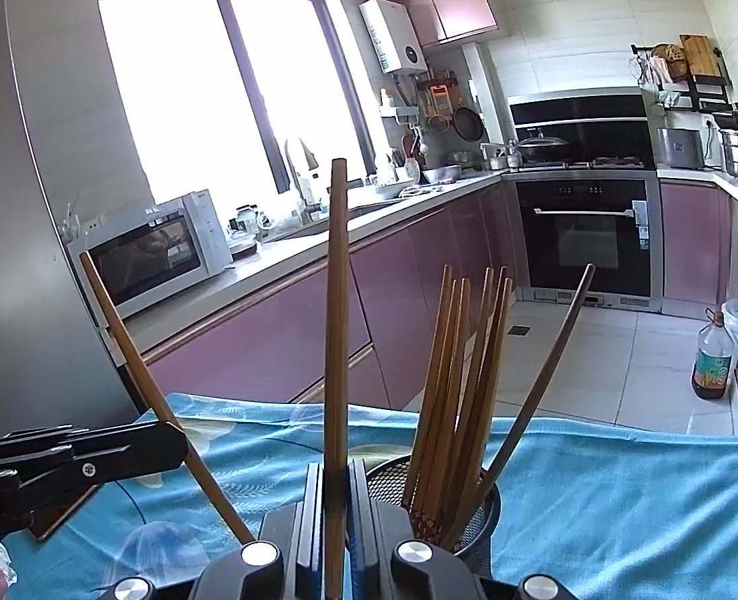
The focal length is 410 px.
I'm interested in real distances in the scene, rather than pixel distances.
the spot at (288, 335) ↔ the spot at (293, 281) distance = 0.14 m
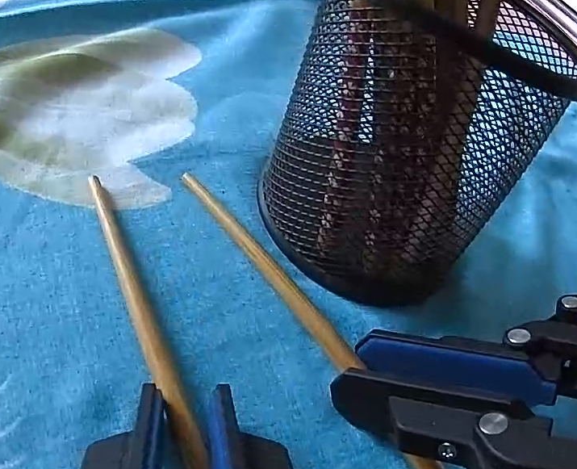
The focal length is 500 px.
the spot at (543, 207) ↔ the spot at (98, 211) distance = 0.22 m
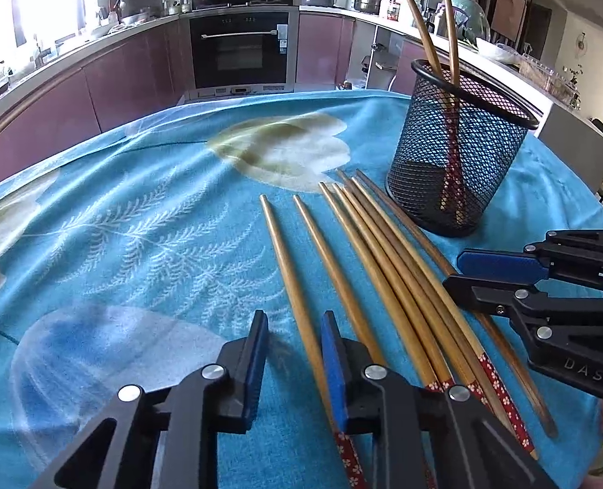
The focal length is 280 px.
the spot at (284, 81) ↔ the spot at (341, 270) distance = 2.33 m
